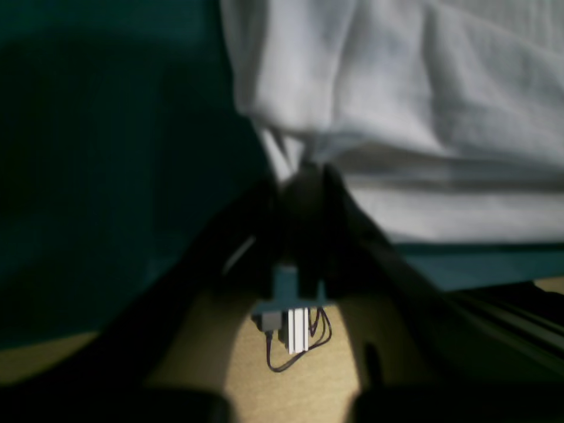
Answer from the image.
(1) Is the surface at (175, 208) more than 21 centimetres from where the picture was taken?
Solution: no
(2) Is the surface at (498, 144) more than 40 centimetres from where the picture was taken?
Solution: no
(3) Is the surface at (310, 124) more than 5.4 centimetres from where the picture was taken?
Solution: yes
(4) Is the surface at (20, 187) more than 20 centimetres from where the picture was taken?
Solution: no
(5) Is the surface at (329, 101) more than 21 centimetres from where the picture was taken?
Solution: no
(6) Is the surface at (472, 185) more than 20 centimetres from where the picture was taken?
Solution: no
